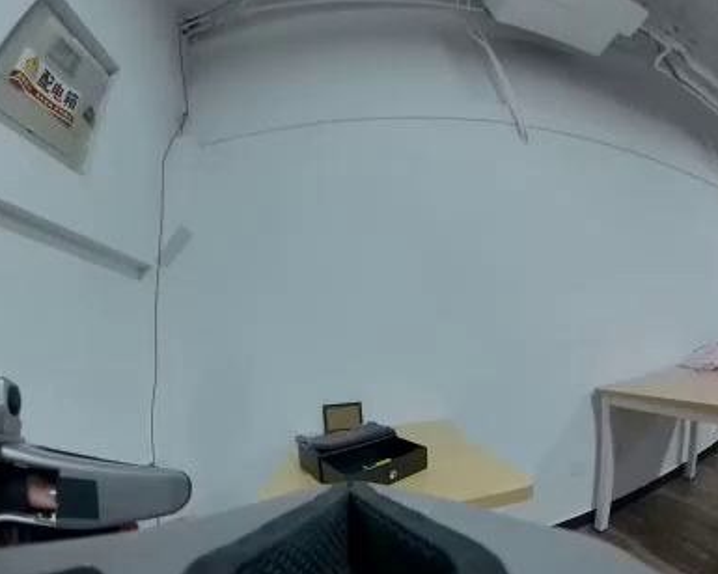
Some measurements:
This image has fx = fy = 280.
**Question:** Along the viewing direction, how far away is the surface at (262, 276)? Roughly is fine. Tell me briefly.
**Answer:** It's roughly 113 cm from the lens.

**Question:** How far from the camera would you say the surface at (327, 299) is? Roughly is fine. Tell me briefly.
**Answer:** 111 cm from the camera.

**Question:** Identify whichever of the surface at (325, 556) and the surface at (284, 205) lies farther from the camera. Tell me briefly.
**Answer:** The surface at (284, 205), I'd say.

